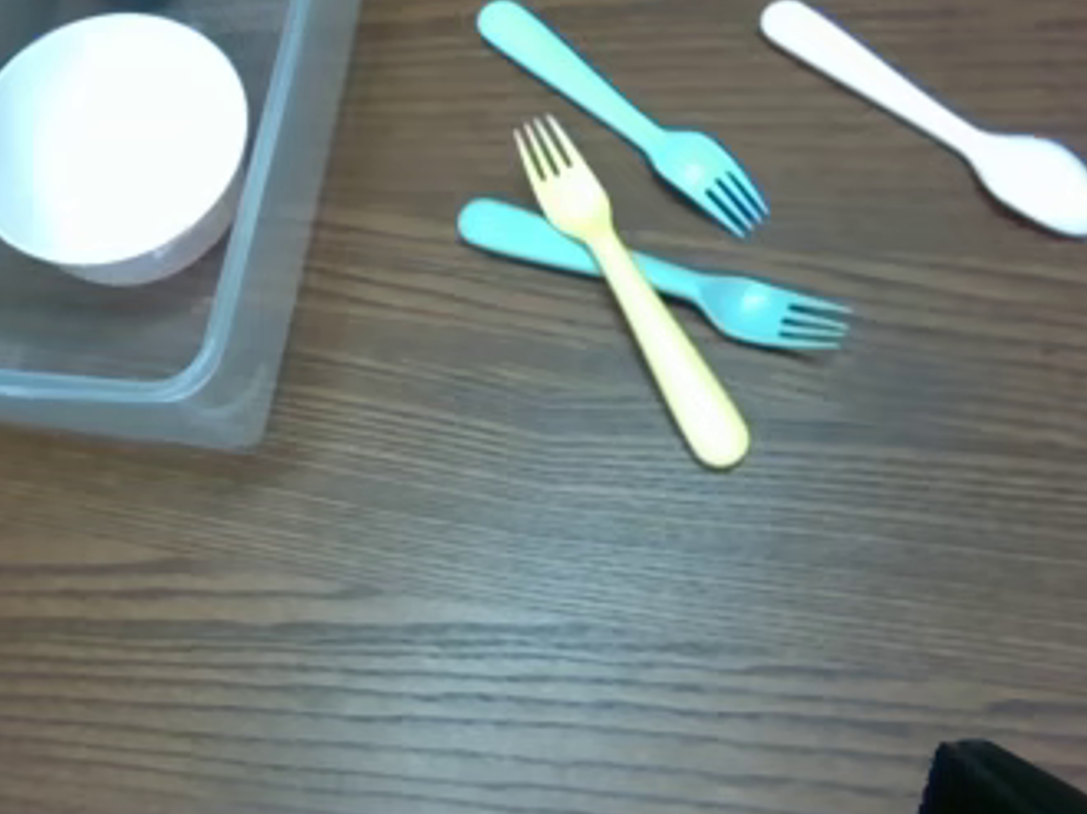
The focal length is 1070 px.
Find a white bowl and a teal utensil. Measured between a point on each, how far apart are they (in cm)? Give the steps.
White bowl: at (107, 140), depth ≈ 46.7 cm
Teal utensil: at (690, 156), depth ≈ 43.7 cm
Offset across the image ≈ 24.7 cm
Depth offset = 46.7 - 43.7 = 3.0 cm
Straight-line distance = √(offset across the image² + depth offset²) = √(24.7² + 3.0²) = 24.9 cm
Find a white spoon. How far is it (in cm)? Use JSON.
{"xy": [1029, 169], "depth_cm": 41.2}
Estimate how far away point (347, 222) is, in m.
0.468
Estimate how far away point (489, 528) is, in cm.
41.4
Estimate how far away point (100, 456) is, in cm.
45.2
